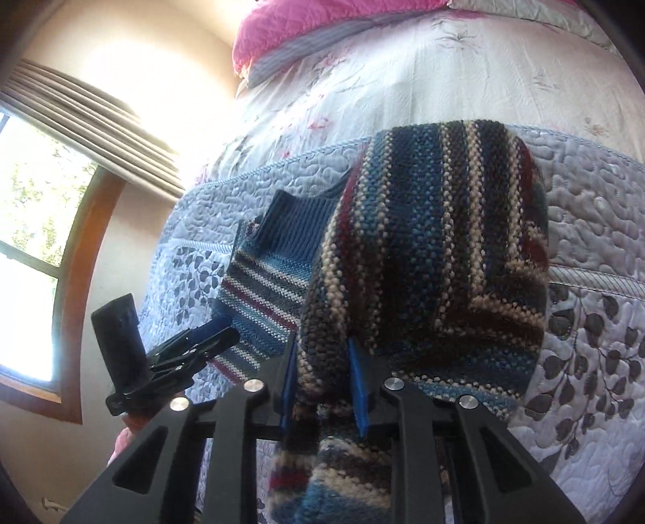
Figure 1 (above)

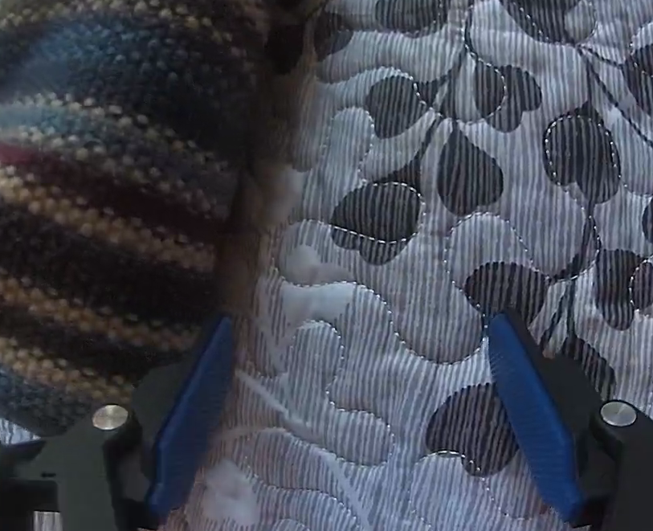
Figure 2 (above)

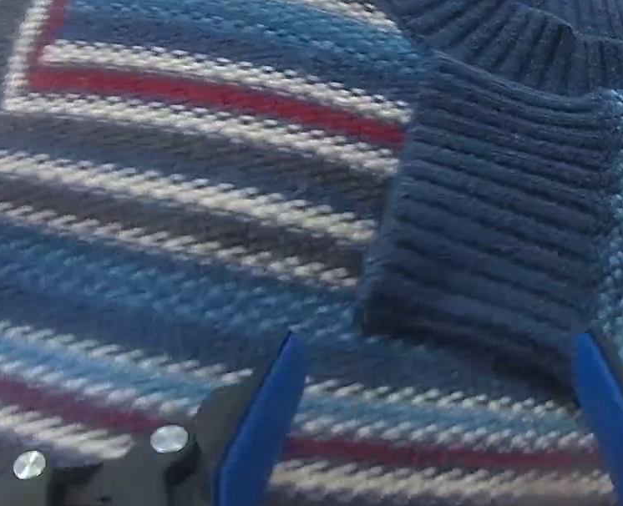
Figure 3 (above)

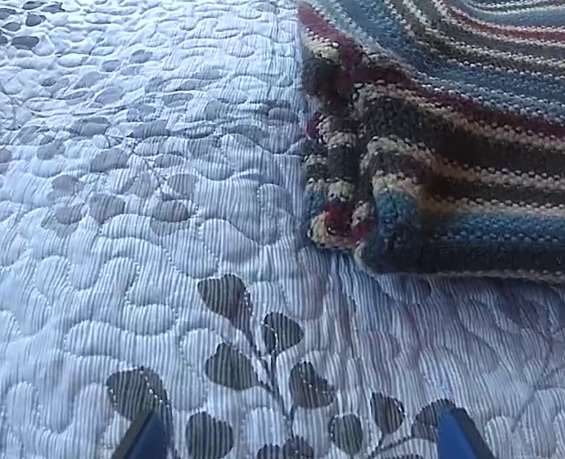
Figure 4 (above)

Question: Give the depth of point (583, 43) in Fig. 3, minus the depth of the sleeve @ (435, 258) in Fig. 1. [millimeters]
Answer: 74 millimeters

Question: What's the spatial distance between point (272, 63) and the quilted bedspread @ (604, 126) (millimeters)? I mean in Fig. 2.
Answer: 117 millimeters

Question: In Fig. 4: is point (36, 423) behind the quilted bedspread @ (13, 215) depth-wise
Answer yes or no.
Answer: no

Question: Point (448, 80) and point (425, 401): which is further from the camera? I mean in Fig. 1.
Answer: point (448, 80)

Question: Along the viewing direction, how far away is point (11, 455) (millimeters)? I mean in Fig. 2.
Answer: 75 millimeters

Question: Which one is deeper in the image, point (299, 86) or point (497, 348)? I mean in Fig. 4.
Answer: point (299, 86)

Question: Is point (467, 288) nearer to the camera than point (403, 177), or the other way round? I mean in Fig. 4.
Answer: point (403, 177)

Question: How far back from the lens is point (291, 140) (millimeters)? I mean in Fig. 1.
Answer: 386 millimeters

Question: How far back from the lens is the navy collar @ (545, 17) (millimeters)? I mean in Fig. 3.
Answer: 172 millimeters

